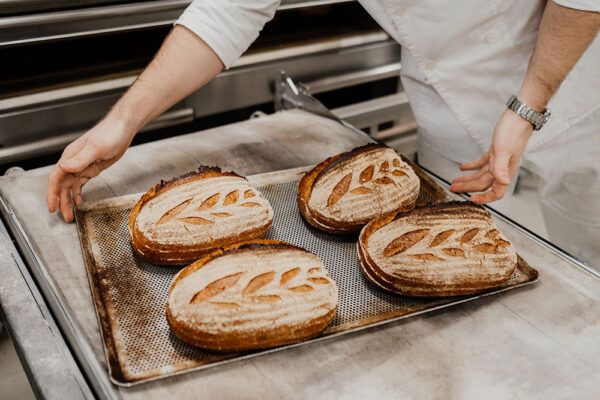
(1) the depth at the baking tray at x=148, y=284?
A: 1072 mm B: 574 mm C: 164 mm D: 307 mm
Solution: A
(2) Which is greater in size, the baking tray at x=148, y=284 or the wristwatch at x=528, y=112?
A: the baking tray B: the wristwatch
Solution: A
